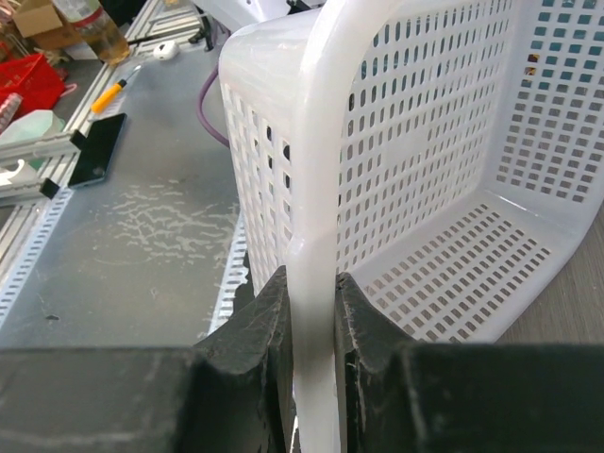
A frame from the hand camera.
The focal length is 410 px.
[request] Who is nearer to the camera, the point at column 329, row 37 or the point at column 27, row 272?
[reply] point at column 329, row 37
[request] Distance of the point at column 67, row 135 from the lens in millimetres? Number only.
[reply] 769
[request] In terms of distance to the camera, which is greater: the point at column 202, row 235 or the point at column 298, row 322?
[reply] point at column 202, row 235
[request] depth of the point at column 65, row 226
Measure in millimetres. Number only.
[reply] 660
